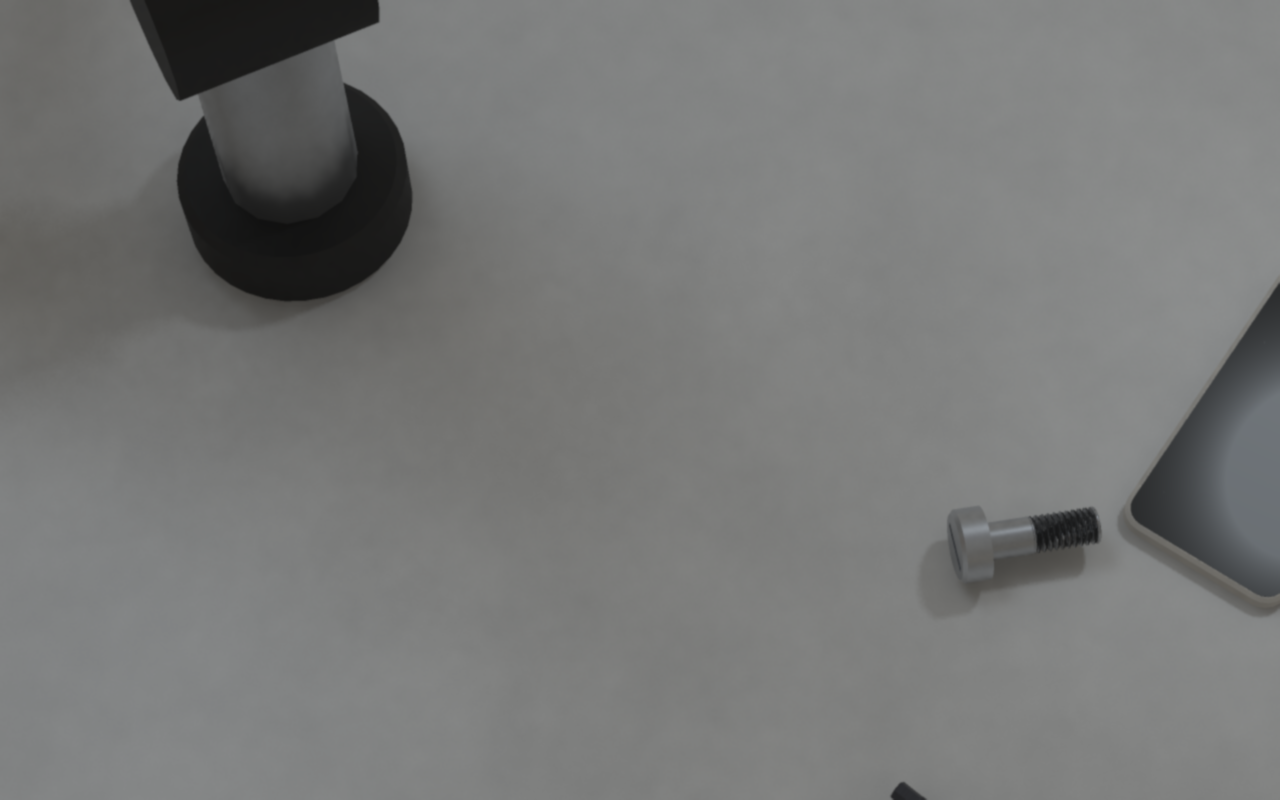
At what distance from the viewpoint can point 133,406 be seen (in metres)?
1.052

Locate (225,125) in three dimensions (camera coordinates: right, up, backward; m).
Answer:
(-0.167, 0.110, -0.993)

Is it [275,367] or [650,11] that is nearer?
[275,367]

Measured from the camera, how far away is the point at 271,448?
1042 mm

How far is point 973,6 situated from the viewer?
1142mm

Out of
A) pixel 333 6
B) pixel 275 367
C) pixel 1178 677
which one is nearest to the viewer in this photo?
pixel 333 6

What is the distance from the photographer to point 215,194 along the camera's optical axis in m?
1.058

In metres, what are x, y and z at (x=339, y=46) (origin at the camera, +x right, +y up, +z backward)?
(-0.138, 0.162, -1.135)

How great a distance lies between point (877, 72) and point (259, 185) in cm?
29.0

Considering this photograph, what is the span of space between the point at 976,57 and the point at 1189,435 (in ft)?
0.693

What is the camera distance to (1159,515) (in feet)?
3.329

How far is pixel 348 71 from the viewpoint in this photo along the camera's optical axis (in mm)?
1129

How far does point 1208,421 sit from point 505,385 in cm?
29.6

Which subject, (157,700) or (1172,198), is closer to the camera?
(157,700)

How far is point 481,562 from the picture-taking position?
1.017m

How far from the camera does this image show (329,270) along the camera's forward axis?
105.3cm

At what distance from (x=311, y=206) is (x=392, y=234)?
0.137 ft
